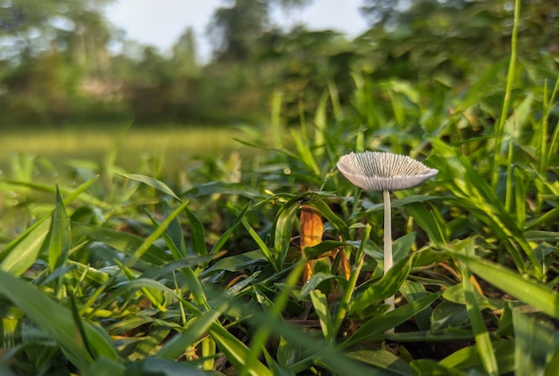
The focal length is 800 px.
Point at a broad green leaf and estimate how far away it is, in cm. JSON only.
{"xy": [124, 242], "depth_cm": 29.5}
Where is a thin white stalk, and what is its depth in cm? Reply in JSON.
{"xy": [387, 241], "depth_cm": 25.1}
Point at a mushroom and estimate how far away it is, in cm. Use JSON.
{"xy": [385, 182], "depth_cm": 24.5}
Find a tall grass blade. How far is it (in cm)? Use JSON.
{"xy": [59, 234], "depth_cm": 27.5}
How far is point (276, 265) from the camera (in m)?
0.286
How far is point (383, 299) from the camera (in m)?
0.258
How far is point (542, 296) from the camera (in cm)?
22.3
